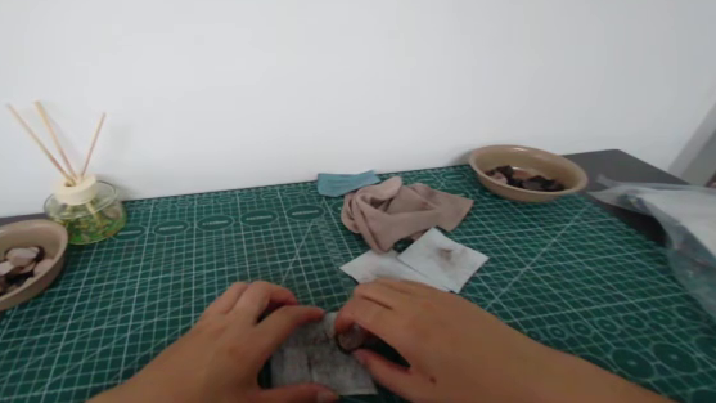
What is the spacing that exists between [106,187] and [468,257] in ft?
1.209

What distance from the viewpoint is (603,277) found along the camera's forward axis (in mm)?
433

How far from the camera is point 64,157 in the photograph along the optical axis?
34.6 centimetres

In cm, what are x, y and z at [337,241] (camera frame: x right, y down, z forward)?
(-2.4, 5.0, 43.4)

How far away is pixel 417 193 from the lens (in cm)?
46.3

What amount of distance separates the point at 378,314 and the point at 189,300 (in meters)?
0.163

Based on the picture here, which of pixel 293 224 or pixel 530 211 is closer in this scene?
pixel 293 224

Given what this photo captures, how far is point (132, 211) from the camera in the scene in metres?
0.439

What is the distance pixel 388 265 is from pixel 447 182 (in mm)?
180

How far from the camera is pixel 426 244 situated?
0.437m

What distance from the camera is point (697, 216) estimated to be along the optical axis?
0.455 m

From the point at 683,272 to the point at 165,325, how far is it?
17.07 inches

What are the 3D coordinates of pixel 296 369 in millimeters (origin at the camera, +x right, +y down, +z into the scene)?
(-48, 151, 329)

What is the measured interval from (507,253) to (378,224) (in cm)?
12.5

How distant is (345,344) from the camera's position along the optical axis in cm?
34.0

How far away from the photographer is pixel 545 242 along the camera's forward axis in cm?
46.4

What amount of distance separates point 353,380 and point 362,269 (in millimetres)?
109

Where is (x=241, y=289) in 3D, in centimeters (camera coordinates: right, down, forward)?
(-9.2, 8.8, 33.2)

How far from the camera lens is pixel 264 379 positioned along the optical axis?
0.325 m
